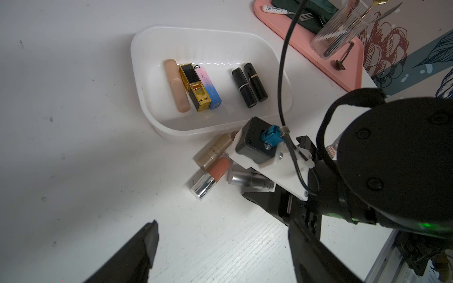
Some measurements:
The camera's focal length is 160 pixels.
<question>Please determine the vector pointing from the gripper's fingertips to the tan tube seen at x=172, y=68, with components in inches along the camera axes (x right, y down, z forward).</question>
<answer>[-3.4, -6.3, 6.8]</answer>
<question>vector from the fingertips to the black square-capped lipstick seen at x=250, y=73, camera axes (x right, y down, z forward), in inches?</question>
<answer>[2.2, -6.9, 9.1]</answer>
